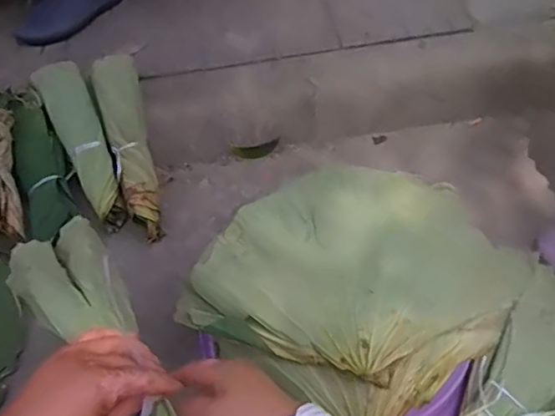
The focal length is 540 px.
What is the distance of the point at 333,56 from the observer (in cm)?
116.5

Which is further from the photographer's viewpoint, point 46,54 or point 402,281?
point 46,54

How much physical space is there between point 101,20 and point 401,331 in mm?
1029

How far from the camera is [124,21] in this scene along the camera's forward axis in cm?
131.5

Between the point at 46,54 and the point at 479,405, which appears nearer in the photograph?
the point at 479,405

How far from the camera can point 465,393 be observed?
853 mm

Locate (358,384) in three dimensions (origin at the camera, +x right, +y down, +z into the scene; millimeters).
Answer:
(102, 225, 694)

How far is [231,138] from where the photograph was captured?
116.4cm

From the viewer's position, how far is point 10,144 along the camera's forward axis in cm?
106.9

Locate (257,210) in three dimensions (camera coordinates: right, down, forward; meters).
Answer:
(-0.030, 0.004, 0.832)

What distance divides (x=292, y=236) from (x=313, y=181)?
10.7 centimetres

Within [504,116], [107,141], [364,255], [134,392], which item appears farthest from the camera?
[504,116]

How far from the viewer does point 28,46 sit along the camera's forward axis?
1.225 m

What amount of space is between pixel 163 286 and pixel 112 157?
280 mm

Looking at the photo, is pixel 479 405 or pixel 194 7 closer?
pixel 479 405

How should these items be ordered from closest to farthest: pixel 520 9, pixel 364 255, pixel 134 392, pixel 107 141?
pixel 134 392 → pixel 364 255 → pixel 107 141 → pixel 520 9

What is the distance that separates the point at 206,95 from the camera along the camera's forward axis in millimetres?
1135

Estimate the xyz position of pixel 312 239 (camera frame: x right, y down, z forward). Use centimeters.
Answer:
(5.0, 4.6, 79.1)

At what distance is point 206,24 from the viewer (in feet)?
4.477

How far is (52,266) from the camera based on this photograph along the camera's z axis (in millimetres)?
518

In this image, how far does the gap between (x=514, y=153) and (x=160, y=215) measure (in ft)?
2.461

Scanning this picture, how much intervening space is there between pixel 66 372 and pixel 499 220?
0.876 metres

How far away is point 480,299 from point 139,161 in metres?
0.699
